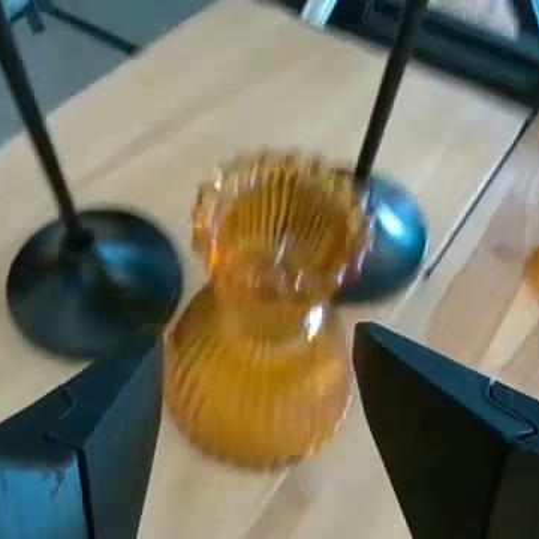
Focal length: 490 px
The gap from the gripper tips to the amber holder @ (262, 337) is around 2.2 centimeters.
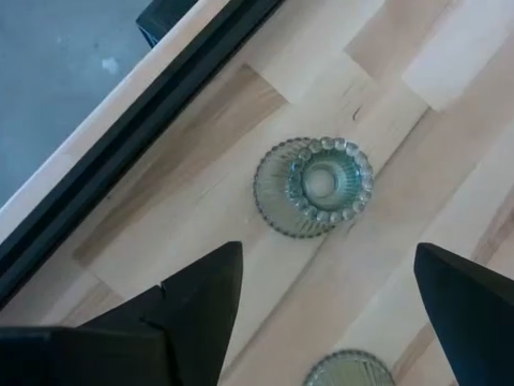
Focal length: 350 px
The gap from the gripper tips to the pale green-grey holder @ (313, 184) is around 5.5 centimeters.
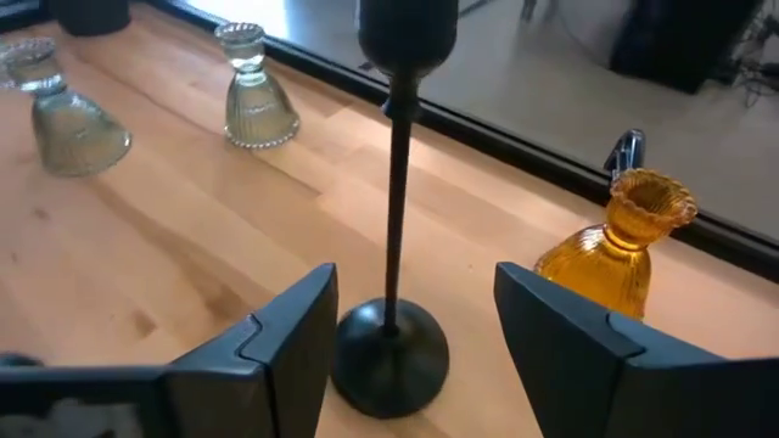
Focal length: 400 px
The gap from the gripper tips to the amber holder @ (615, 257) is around 16.9 centimeters.
